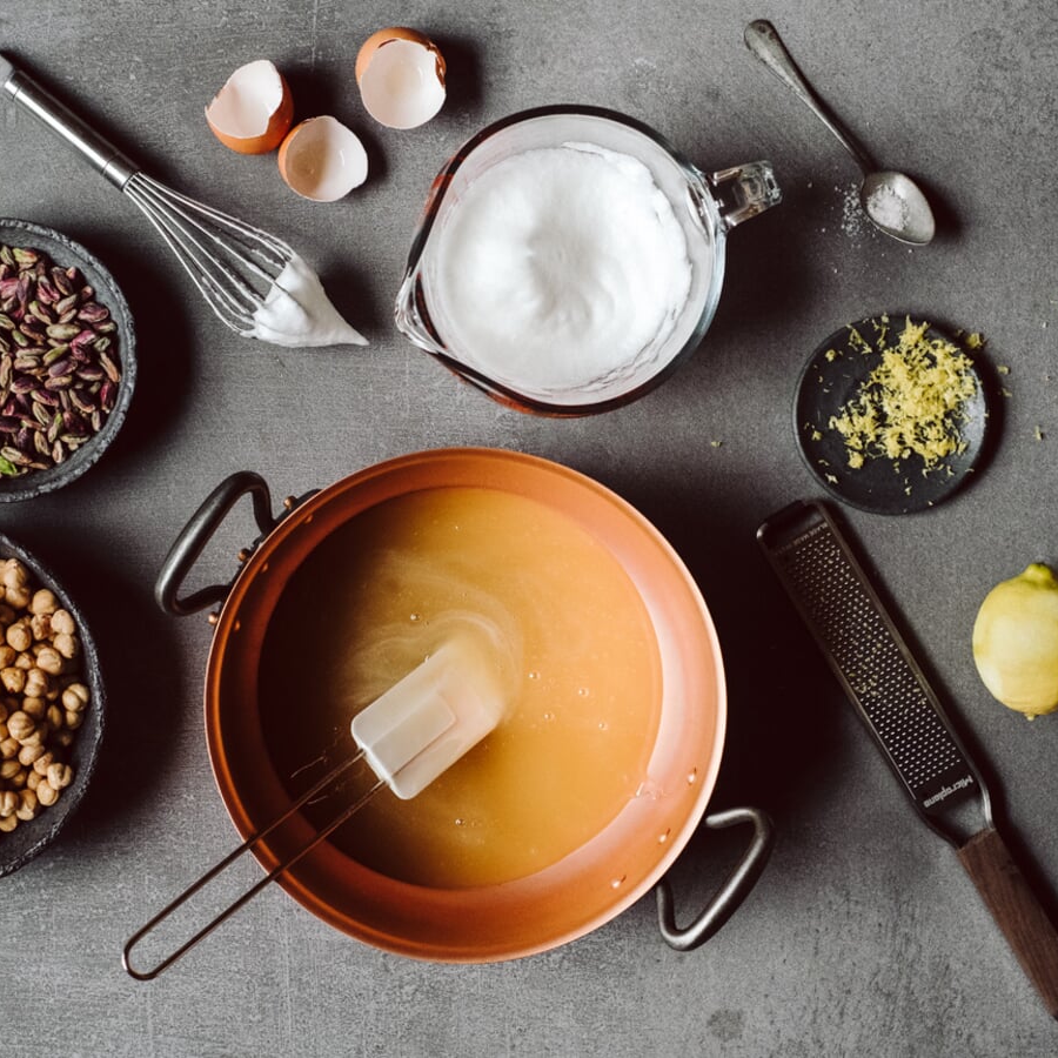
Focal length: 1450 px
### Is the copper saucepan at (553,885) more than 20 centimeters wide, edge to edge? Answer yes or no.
Yes

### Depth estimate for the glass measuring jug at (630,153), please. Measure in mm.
About 749 millimeters

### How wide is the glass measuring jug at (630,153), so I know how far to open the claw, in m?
About 0.16 meters

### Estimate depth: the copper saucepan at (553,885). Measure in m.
About 0.77 meters

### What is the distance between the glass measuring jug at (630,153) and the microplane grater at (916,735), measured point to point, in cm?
About 34 centimeters

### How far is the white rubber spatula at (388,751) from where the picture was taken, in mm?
About 729 millimeters

